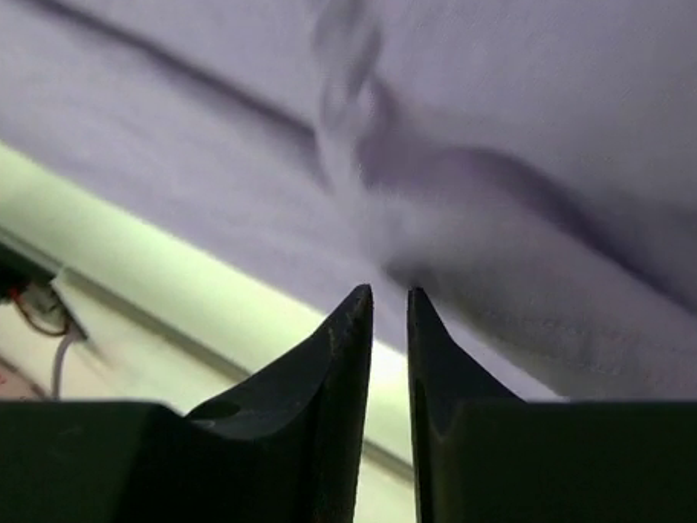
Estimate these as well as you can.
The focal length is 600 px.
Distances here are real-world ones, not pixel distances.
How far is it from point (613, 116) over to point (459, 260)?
54 millimetres
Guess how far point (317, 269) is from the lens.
I'd say 234 millimetres.
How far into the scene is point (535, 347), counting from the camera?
Roughly 161 millimetres.
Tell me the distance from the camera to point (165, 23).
About 187 millimetres.
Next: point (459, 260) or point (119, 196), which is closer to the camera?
Point (459, 260) sits closer.
